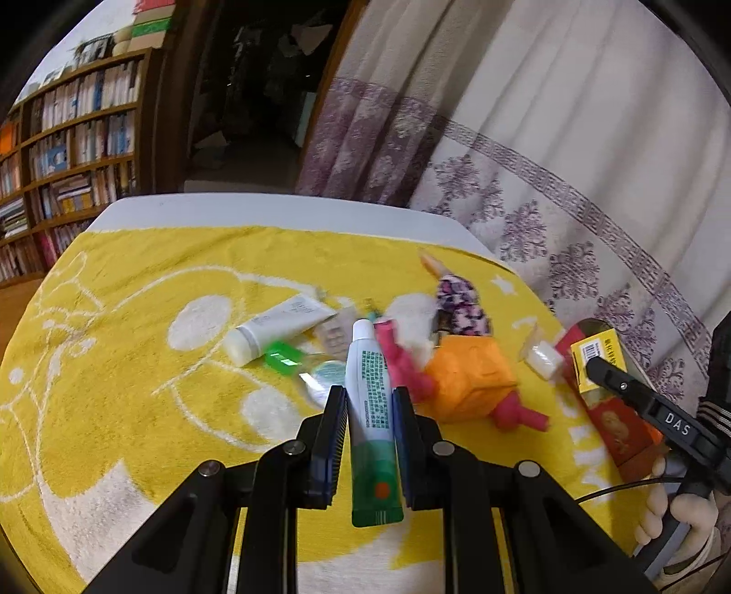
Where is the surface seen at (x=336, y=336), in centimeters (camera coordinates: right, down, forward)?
(-2.8, 1.3, 23.7)

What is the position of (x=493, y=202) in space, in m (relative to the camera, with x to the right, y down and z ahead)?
(0.280, -0.269, 0.553)

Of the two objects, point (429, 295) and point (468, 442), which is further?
point (429, 295)

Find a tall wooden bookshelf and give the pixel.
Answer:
(72,137)

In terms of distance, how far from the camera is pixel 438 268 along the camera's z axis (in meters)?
0.36

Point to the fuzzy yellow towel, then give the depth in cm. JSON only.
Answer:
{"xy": [137, 366], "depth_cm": 16.4}

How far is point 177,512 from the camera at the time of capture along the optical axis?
0.05 m

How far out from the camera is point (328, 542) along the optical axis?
0.418ft

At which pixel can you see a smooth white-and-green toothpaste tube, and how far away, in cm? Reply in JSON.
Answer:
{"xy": [371, 411], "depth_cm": 11.3}

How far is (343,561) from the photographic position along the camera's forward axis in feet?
0.40

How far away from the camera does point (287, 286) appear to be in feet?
0.93

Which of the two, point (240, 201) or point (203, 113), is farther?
point (203, 113)

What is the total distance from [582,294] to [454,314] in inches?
15.48

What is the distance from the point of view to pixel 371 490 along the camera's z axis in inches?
3.68

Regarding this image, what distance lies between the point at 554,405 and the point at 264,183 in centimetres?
240.5

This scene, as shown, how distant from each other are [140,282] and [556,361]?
1.539 feet

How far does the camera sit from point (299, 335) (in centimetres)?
24.0

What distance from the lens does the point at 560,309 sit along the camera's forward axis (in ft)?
1.67

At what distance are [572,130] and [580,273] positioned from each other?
291 mm

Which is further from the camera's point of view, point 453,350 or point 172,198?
point 172,198
